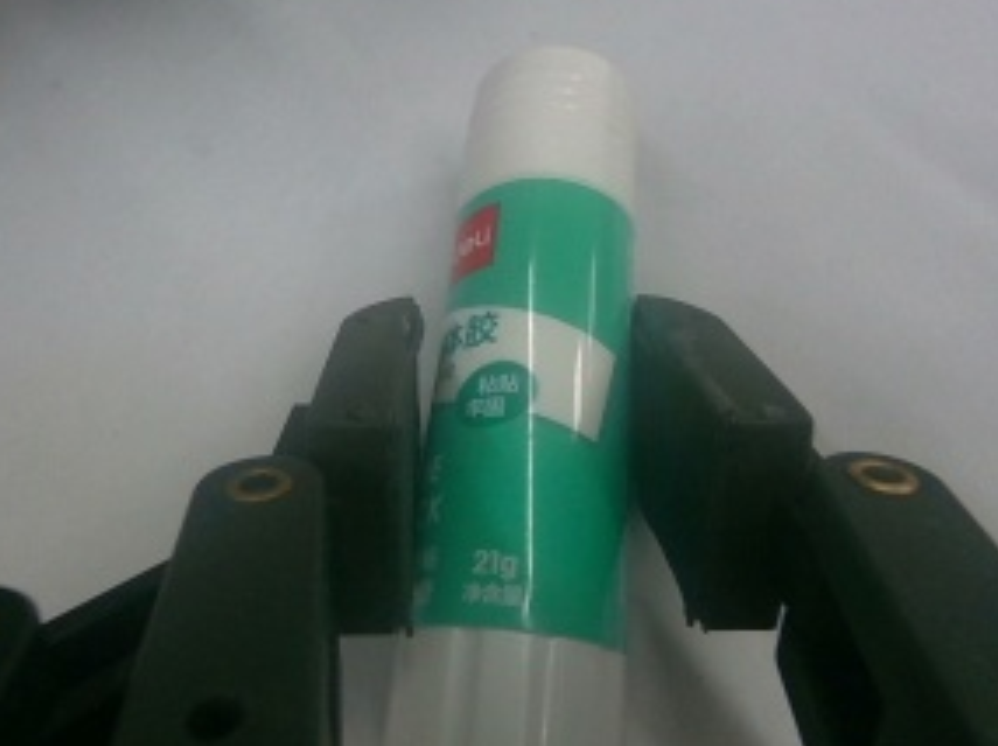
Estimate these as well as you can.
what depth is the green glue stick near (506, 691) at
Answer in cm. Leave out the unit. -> 6.7
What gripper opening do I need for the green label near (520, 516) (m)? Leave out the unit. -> 0.020
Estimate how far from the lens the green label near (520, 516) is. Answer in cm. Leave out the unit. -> 7.3
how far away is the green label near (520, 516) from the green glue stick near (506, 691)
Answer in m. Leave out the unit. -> 0.016
